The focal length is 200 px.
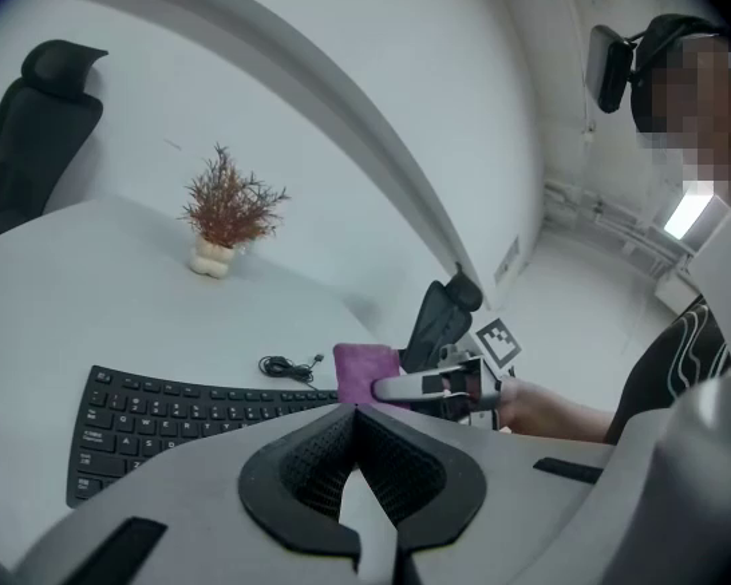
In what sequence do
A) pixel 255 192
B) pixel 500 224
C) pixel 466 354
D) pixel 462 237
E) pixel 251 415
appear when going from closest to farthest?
pixel 251 415
pixel 466 354
pixel 255 192
pixel 462 237
pixel 500 224

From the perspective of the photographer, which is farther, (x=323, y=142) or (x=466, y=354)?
(x=323, y=142)

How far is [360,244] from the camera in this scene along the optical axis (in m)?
1.05

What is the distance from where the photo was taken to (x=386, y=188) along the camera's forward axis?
0.98 m

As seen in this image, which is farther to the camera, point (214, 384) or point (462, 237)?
point (462, 237)

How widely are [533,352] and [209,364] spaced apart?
314.0cm

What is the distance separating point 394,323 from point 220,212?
138.9cm

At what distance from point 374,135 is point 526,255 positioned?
279.3cm

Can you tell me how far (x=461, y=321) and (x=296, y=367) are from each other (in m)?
1.05

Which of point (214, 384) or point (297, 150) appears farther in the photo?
point (297, 150)

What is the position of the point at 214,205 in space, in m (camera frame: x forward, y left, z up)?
(0.333, 0.300, 0.182)

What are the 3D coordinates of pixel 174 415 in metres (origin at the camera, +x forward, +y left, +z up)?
(0.117, 0.169, -0.108)

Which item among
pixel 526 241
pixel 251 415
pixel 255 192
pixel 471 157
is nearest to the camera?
pixel 251 415

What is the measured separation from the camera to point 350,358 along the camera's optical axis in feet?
0.80

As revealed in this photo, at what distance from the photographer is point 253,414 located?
17.8 cm

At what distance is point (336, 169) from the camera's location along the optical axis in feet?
2.62

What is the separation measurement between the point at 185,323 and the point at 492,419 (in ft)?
1.42

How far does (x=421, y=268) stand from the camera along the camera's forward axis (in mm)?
1457

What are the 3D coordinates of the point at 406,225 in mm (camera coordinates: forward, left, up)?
(1184, -246, 401)

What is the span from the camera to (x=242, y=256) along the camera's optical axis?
25.74 inches

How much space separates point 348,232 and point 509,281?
249.2 cm

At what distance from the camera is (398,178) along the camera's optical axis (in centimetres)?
98.9

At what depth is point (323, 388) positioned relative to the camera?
319 mm
